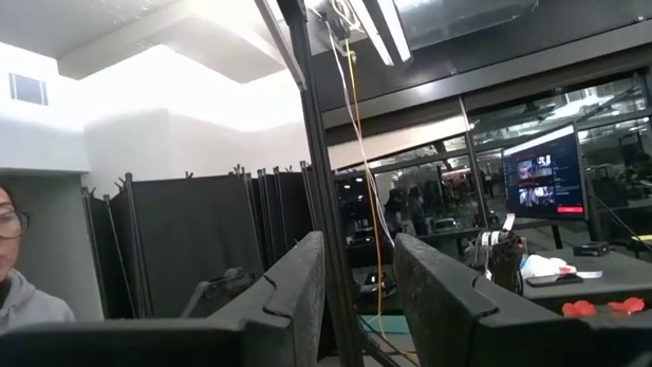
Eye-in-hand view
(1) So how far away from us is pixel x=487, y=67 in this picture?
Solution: 3.4 m
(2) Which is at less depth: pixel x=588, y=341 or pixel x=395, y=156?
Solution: pixel x=588, y=341
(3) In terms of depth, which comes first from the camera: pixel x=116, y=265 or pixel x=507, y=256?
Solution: pixel x=507, y=256
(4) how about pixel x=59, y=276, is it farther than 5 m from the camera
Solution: no
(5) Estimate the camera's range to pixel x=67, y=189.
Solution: 3.0 m
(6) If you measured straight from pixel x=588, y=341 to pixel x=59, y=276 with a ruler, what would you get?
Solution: 3.7 m
